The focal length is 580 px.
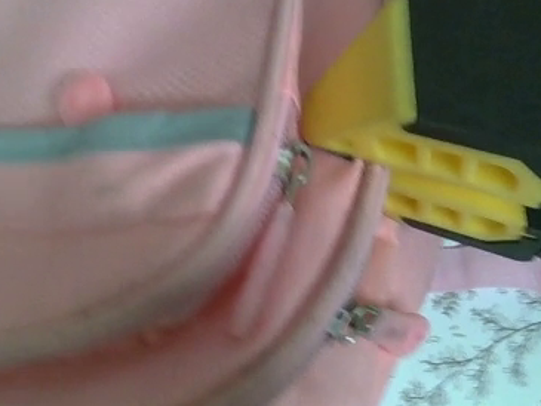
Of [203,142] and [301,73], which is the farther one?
[301,73]

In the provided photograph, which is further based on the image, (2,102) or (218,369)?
(2,102)

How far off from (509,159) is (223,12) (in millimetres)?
86

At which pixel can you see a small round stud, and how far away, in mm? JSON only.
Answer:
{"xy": [86, 97], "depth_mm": 154}

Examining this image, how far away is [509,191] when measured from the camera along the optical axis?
0.13 meters

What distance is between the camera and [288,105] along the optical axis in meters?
0.14

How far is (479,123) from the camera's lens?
11.8cm

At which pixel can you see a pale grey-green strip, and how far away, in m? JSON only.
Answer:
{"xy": [37, 142], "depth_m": 0.152}

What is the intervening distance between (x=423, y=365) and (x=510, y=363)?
51 millimetres

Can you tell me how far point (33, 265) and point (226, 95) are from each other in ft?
0.20

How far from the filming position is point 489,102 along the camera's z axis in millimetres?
119

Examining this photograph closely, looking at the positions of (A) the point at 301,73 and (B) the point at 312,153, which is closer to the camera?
(B) the point at 312,153

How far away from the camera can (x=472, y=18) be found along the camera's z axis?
12.8 centimetres

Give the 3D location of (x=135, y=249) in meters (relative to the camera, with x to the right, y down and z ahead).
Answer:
(-0.031, 0.011, 0.135)

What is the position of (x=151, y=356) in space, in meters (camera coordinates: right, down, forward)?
(-0.027, 0.035, 0.133)

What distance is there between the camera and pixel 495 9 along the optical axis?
0.13m

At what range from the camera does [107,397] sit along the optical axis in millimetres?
128

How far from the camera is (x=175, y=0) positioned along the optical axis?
0.17 m

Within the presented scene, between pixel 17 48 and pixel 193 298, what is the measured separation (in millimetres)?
90
